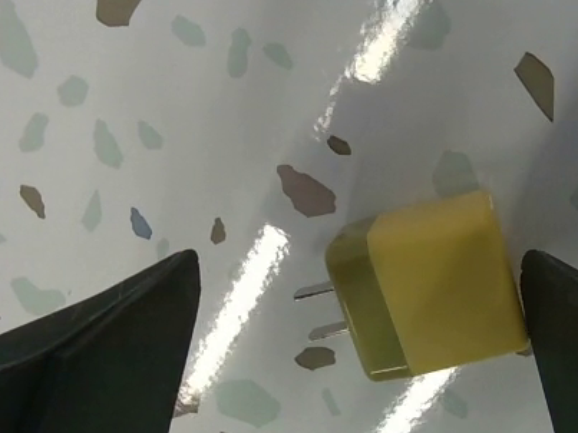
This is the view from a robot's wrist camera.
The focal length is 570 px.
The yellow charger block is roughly 43 mm across.
